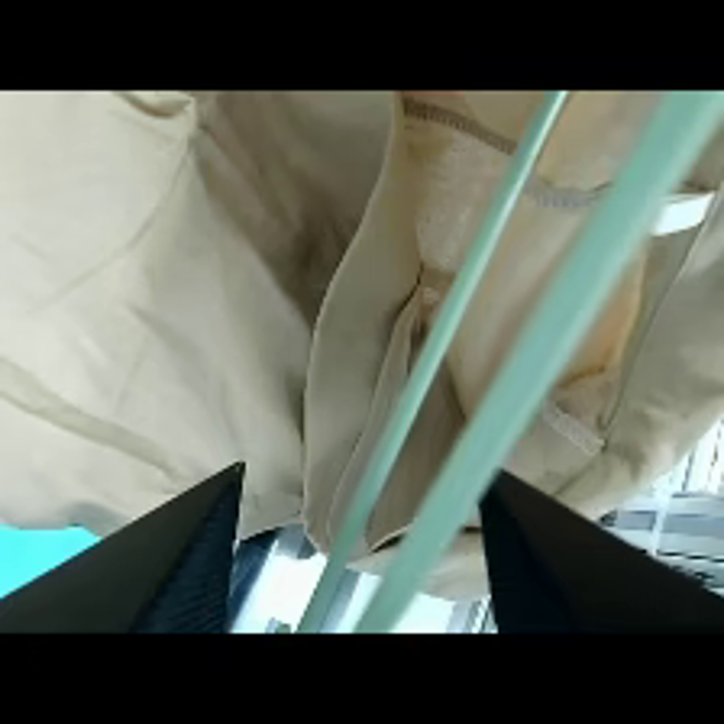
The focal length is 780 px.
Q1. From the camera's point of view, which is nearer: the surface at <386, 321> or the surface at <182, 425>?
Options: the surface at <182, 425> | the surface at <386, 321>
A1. the surface at <182, 425>

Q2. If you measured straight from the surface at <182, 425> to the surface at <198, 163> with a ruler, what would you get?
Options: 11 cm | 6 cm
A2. 11 cm

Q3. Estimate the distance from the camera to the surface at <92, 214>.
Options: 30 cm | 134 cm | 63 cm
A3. 30 cm

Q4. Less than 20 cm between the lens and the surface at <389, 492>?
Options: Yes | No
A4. No

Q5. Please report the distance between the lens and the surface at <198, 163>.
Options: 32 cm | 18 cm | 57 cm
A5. 32 cm

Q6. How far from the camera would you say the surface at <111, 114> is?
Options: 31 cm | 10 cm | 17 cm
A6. 31 cm

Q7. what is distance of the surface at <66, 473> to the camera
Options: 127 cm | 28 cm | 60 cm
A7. 28 cm

